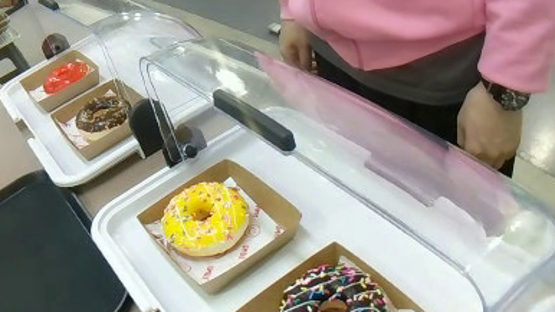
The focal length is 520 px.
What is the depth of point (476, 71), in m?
0.578
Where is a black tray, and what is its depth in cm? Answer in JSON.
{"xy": [15, 285], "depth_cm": 61.1}
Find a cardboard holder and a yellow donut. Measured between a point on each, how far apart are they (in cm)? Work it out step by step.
Cardboard holder: at (286, 216), depth ~ 53.7 cm
Yellow donut: at (207, 216), depth ~ 56.3 cm
Difference in the image plane ~ 8.2 cm
Depth difference = 56.3 - 53.7 = 2.6 cm
Straight-line distance = sqrt(difference in the image plane**2 + depth difference**2) = sqrt(8.2**2 + 2.6**2) = 8.6 cm
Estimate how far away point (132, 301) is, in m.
0.541
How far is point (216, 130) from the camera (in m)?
0.682
